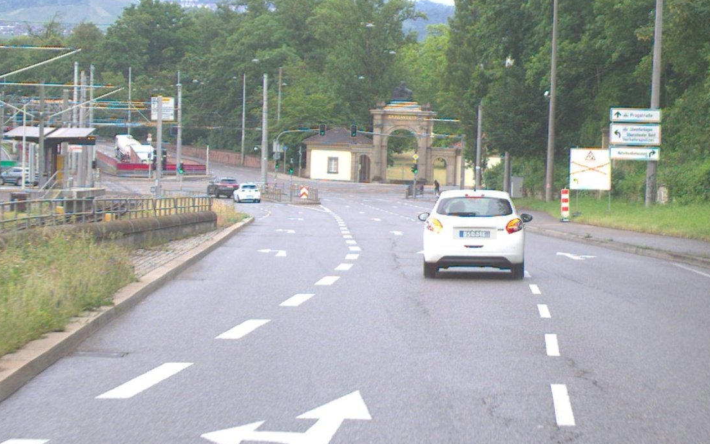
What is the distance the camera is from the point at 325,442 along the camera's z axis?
529 inches

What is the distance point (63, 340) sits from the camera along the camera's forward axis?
20203 mm

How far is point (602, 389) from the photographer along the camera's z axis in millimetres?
17335

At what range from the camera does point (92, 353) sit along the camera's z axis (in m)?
20.1

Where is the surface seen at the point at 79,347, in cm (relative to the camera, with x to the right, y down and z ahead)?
(-245, 111, 1965)

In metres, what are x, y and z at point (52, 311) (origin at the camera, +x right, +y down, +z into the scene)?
(-2.83, 0.83, 20.67)

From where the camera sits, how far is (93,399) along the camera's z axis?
16.5m

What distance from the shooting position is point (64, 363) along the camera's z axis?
708 inches

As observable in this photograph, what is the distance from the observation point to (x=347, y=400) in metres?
16.3

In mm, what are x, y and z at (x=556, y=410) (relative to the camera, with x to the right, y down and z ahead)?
(1425, 1316, 15563)

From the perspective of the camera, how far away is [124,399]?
53.6 ft

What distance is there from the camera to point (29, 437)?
45.6ft
